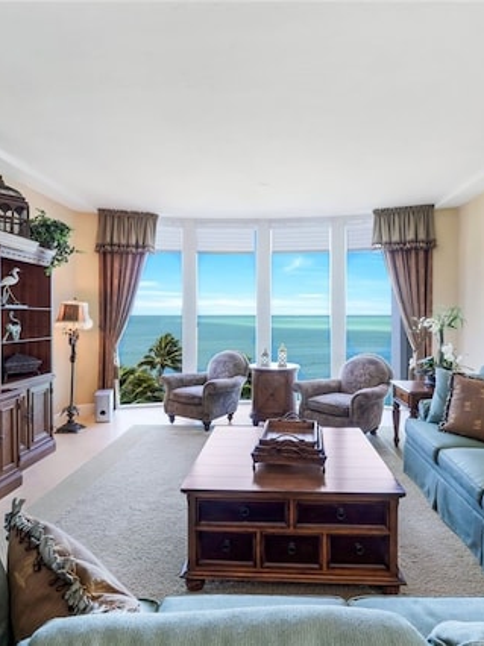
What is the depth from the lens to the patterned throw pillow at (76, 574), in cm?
86.5
